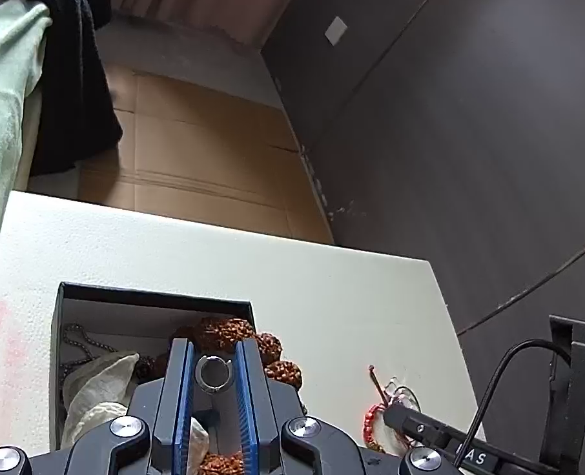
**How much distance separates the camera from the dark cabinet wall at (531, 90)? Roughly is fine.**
About 666 mm.

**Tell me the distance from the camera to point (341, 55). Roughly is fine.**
About 1180 mm.

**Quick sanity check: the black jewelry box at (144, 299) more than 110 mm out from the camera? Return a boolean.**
True

